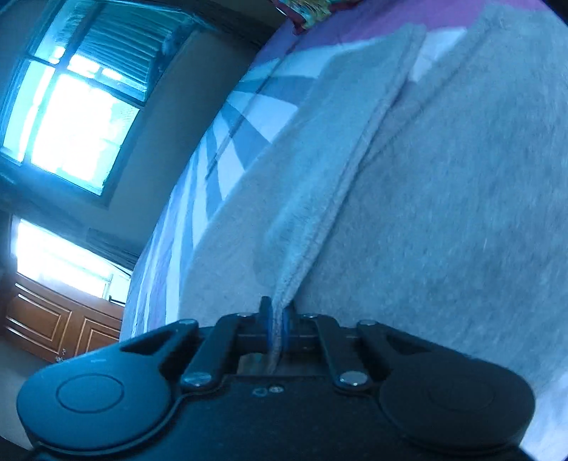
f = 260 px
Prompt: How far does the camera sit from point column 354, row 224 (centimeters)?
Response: About 12.6 cm.

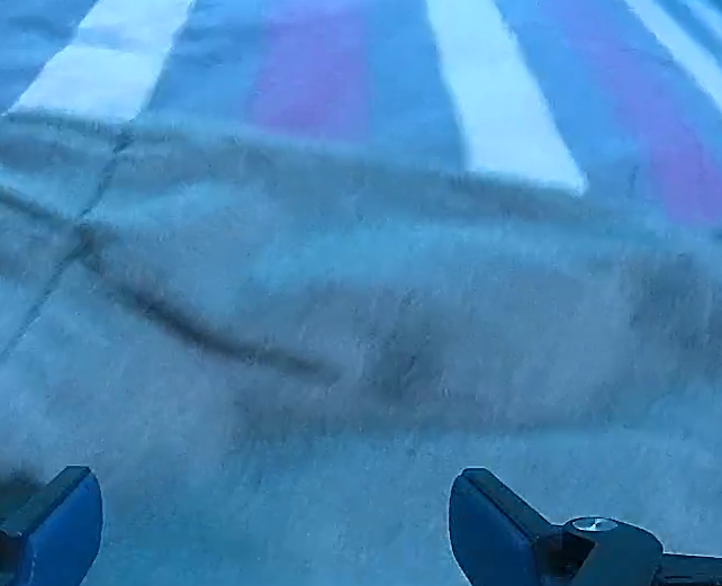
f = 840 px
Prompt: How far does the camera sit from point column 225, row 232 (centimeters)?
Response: About 24.6 cm.

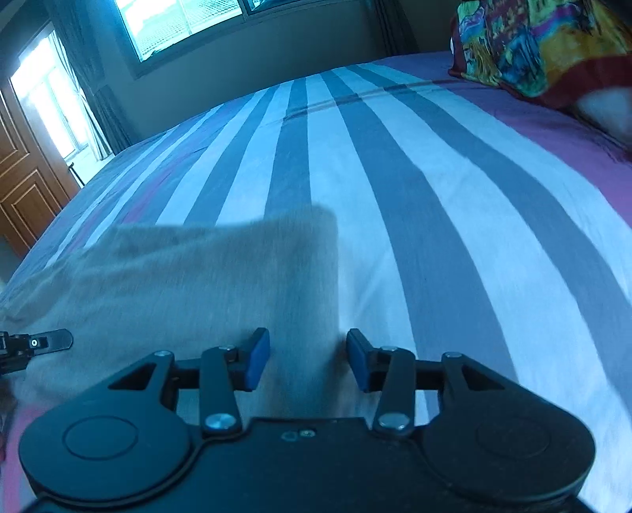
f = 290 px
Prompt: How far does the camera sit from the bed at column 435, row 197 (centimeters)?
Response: About 21.0 cm.

